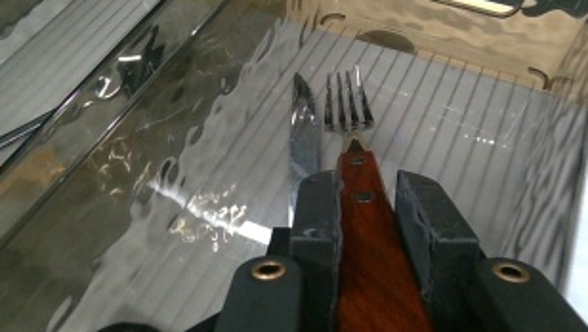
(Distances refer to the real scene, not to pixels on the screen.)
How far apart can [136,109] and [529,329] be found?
14.6 centimetres

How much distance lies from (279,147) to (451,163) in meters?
0.091

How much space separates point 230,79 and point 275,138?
0.134 feet

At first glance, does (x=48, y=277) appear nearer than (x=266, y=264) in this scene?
No

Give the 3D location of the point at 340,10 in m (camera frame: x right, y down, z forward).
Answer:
(0.030, -0.099, 0.265)

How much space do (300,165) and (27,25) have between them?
8.64 inches

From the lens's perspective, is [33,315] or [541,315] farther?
[33,315]

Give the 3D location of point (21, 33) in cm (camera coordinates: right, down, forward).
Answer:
(-18.0, -8.8, 29.0)

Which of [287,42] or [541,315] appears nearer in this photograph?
[541,315]

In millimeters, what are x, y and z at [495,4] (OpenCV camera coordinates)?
(110, -88, 219)

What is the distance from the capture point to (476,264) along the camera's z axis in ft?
0.231

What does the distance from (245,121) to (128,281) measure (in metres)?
0.101

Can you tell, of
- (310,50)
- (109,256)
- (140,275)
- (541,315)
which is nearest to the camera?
(541,315)

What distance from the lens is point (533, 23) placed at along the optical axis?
212 mm

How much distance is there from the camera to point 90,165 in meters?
0.148

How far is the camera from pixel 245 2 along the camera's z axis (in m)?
0.205

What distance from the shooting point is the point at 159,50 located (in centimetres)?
19.0

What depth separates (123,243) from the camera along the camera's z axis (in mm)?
181

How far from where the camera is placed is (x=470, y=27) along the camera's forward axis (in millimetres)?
231

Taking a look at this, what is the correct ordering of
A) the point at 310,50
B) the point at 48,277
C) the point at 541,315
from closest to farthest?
1. the point at 541,315
2. the point at 48,277
3. the point at 310,50

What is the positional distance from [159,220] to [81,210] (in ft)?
0.167

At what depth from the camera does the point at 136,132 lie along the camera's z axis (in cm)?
16.3

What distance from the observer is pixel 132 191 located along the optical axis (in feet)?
0.568
